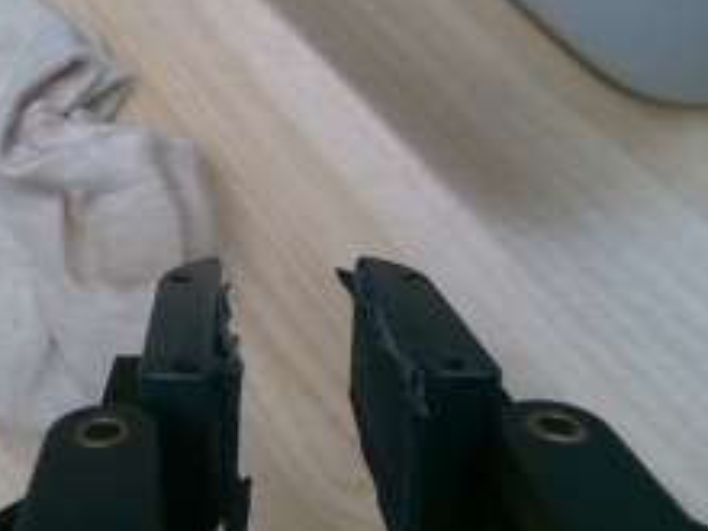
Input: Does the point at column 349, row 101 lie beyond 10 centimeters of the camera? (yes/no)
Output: yes
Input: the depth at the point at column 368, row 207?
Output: 17.2 centimeters
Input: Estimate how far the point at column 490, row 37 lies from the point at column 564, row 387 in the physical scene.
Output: 8.7 centimeters
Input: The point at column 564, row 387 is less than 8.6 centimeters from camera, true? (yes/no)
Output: no
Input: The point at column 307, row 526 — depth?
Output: 15.6 centimeters
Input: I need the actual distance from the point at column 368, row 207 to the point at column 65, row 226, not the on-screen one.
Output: 7.5 centimeters
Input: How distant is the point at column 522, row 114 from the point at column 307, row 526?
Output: 11.0 centimeters
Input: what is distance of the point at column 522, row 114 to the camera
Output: 17.9 centimeters
